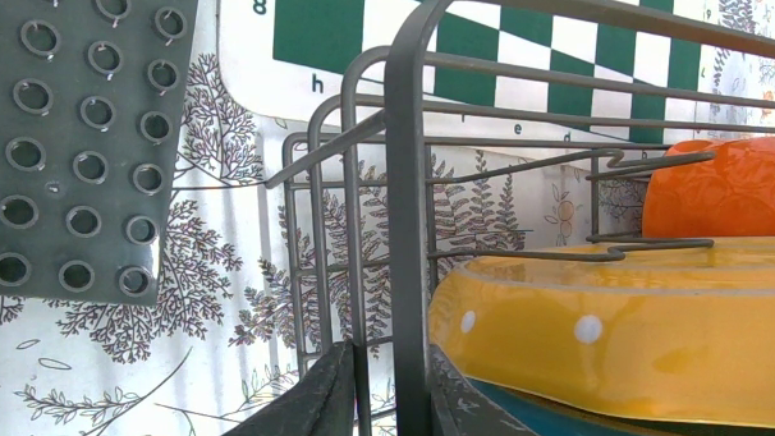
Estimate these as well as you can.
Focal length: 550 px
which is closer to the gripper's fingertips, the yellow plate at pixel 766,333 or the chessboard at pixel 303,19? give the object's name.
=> the yellow plate
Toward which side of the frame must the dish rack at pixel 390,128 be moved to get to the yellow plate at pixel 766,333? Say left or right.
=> right
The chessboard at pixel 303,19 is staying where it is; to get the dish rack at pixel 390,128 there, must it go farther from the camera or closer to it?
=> farther
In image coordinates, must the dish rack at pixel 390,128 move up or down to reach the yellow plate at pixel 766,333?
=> down
